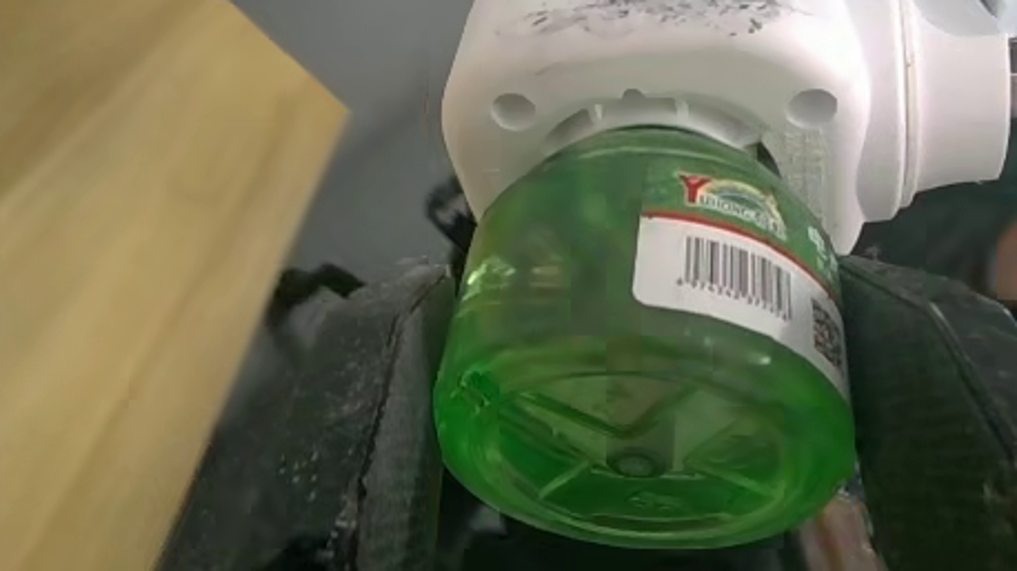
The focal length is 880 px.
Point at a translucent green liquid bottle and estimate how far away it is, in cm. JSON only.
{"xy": [642, 383], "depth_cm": 7.7}
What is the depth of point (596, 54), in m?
0.094
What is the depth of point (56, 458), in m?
0.259
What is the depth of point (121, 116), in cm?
37.6
